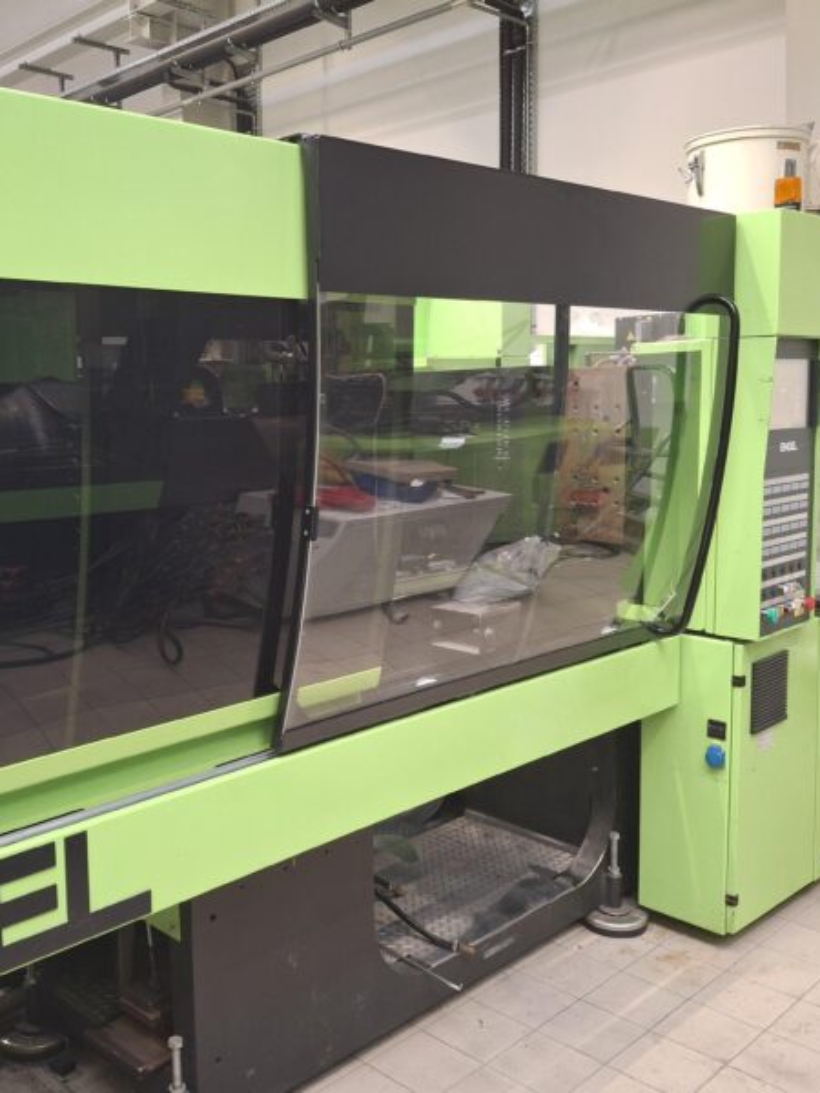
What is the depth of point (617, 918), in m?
3.139
